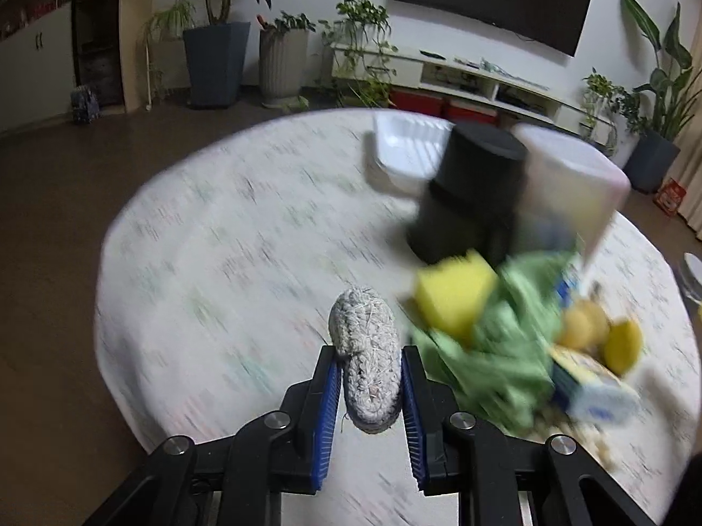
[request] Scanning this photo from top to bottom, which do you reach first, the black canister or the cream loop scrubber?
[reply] the black canister
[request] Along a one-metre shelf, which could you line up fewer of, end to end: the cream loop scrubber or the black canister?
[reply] the black canister
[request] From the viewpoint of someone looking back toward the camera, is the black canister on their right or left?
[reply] left
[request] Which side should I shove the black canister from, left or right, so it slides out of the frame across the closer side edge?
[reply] left
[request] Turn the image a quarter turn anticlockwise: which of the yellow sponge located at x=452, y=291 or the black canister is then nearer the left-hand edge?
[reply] the black canister
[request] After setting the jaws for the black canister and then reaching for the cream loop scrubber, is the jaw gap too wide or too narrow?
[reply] too wide
